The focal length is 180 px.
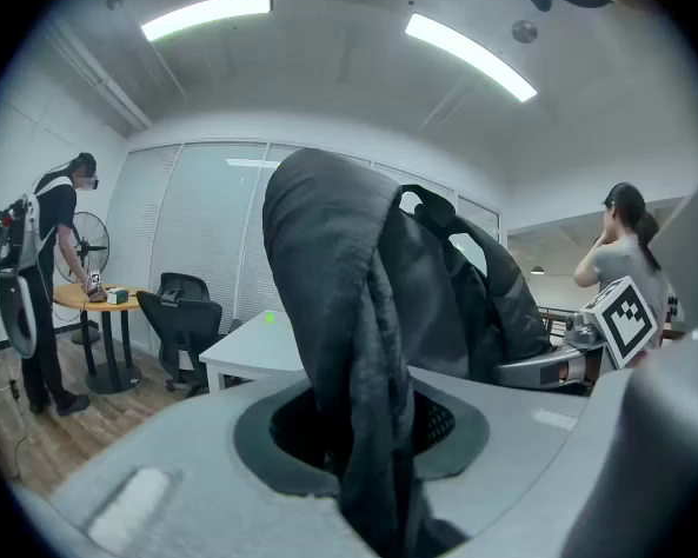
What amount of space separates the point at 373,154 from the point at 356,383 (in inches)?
82.71

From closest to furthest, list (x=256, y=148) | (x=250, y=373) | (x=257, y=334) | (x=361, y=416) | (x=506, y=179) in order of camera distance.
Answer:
(x=361, y=416) → (x=250, y=373) → (x=257, y=334) → (x=256, y=148) → (x=506, y=179)

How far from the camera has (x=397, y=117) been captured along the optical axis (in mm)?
1683

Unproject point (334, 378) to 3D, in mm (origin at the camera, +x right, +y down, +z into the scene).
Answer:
(-7, 45, 74)

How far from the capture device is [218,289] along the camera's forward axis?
4.743ft

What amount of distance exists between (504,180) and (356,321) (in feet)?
11.239

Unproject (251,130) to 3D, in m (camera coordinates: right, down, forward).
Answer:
(-1.048, -1.583, 1.428)

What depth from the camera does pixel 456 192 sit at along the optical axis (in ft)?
5.933

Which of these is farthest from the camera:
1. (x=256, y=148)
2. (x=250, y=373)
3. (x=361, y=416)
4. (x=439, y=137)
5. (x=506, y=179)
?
(x=506, y=179)

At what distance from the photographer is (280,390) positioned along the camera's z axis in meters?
0.073

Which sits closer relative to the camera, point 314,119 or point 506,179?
point 314,119

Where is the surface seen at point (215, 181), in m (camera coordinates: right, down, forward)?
(-1.335, -0.972, 1.417)

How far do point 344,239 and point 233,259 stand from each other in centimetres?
174.9

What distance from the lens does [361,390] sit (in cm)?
7.1

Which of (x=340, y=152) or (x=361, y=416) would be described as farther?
(x=340, y=152)

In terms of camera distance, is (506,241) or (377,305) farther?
(506,241)

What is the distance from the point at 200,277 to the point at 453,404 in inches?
78.24

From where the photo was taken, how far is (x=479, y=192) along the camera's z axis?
1894 mm

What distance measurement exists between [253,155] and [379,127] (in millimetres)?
1409

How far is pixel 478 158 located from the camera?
6.190 feet

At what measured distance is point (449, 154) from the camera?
5.909ft

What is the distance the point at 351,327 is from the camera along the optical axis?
0.075 m

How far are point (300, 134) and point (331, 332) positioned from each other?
84.93 inches
